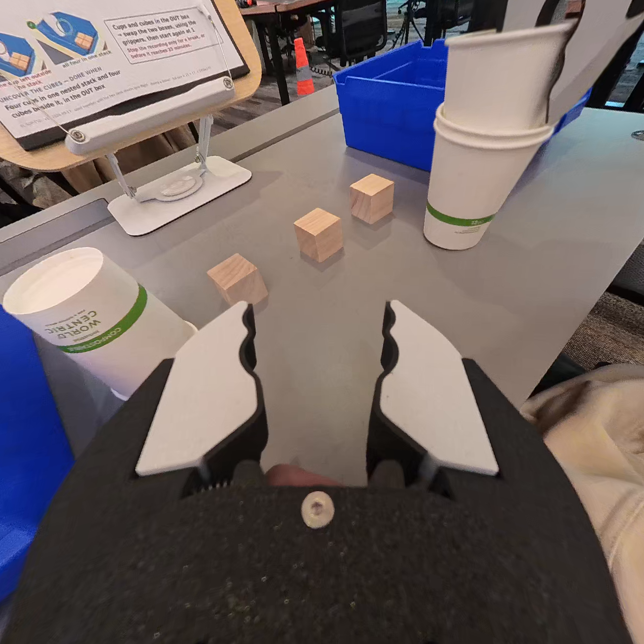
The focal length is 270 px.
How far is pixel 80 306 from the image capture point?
0.557 feet

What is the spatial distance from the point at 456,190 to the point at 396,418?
0.813 ft

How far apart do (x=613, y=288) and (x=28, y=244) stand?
81.3 cm

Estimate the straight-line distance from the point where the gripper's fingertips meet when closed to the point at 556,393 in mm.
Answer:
316

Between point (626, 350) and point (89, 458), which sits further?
point (626, 350)

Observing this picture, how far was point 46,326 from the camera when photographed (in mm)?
168

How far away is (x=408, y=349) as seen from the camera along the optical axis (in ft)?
0.307

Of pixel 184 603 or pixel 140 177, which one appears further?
pixel 140 177

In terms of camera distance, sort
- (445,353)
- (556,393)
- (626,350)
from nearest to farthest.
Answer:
(445,353)
(556,393)
(626,350)

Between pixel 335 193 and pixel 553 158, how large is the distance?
309 millimetres

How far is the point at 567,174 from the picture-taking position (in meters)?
0.353

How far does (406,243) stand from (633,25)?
19.6 centimetres

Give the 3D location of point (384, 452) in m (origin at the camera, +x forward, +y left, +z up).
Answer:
(0.073, -0.017, -0.036)

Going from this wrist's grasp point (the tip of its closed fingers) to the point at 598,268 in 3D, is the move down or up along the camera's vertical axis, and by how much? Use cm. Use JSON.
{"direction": "up", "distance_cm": 4.1}

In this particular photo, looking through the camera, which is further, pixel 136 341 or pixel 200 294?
pixel 200 294

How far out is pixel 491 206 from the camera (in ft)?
0.820

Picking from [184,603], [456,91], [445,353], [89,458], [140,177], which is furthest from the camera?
[140,177]

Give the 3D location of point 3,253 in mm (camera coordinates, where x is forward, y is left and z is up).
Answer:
(431, 508, 109)

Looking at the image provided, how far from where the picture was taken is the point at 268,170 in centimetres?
48.3

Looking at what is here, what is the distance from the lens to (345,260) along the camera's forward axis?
12.32 inches

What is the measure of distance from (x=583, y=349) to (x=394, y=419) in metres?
1.268

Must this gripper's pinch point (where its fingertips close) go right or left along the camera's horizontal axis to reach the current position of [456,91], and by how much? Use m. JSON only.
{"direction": "right", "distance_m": 0.102}

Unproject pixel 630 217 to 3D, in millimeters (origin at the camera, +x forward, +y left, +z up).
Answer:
(292, -332, 113)

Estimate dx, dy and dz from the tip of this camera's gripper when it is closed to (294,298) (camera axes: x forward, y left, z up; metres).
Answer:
(0.145, 0.028, 0.015)

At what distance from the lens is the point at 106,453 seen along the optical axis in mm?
62

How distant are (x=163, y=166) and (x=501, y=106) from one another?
60.3cm

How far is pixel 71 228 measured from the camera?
45.2cm
